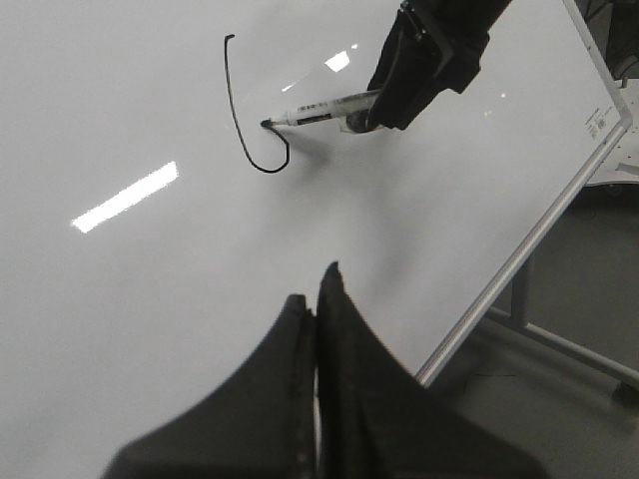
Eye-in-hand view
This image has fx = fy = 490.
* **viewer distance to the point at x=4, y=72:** 0.313 m
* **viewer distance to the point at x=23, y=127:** 0.315 m
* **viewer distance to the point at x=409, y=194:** 0.469 m
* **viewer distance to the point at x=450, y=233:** 0.490 m
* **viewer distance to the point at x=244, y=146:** 0.388 m
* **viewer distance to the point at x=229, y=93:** 0.389 m
